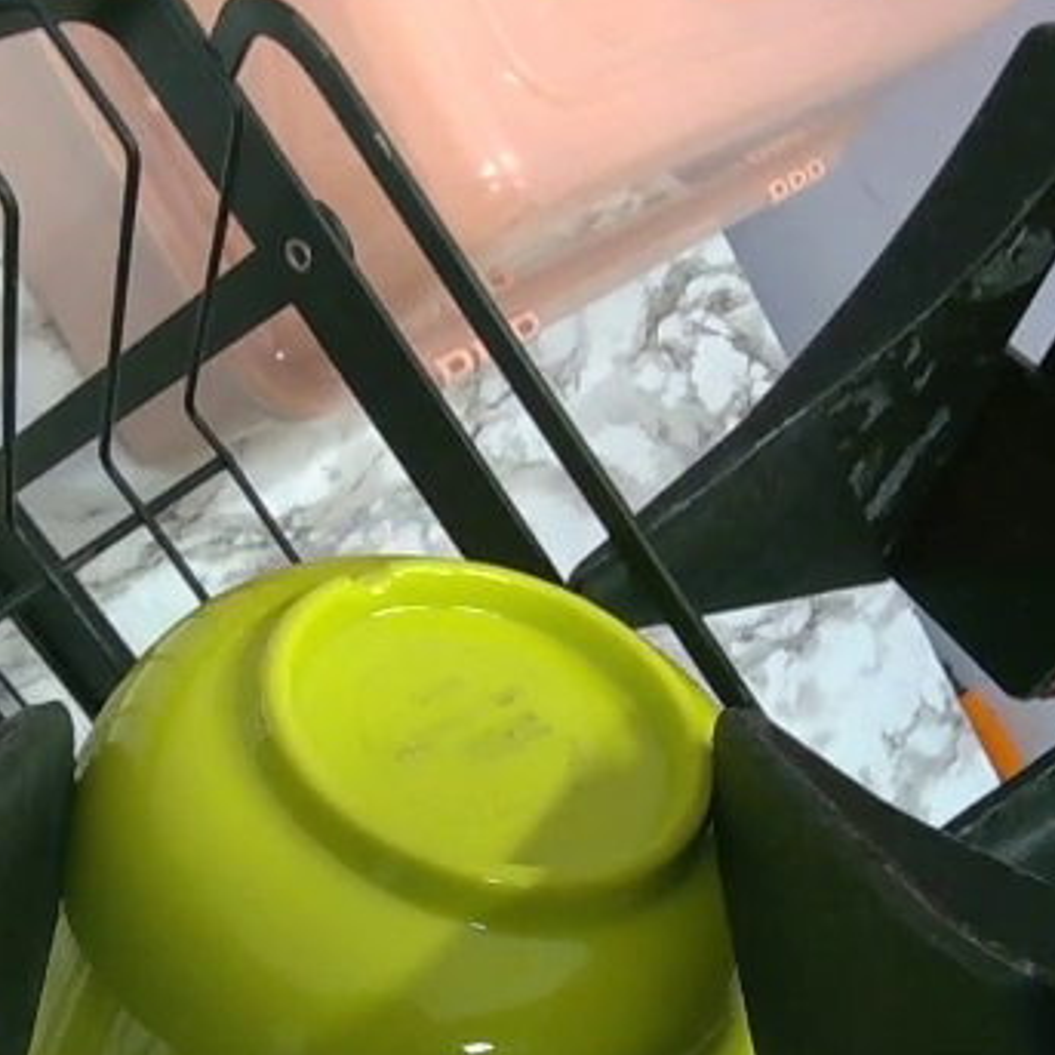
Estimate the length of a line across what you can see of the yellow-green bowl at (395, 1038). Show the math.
Physical size: about 7.2 cm
Opposite edges: (59, 933), (724, 933)
Apparent size = 724 - 59 = 665 px
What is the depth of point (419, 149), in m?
0.294
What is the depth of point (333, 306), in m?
0.210
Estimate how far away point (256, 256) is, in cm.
21.3
